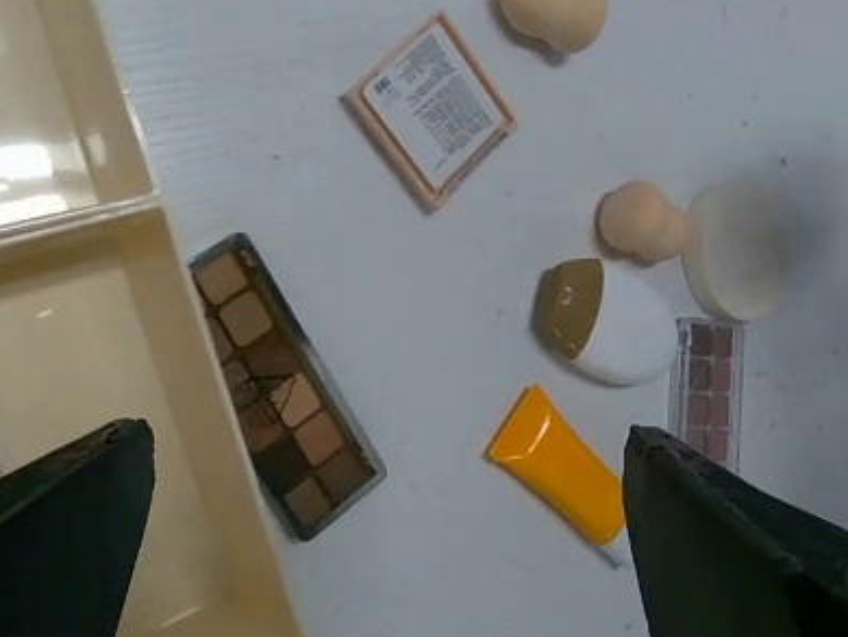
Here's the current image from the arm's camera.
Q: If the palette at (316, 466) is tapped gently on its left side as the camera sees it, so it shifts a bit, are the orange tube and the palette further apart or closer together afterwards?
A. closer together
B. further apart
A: A.
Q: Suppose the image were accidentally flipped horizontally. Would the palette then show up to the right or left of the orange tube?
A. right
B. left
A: A.
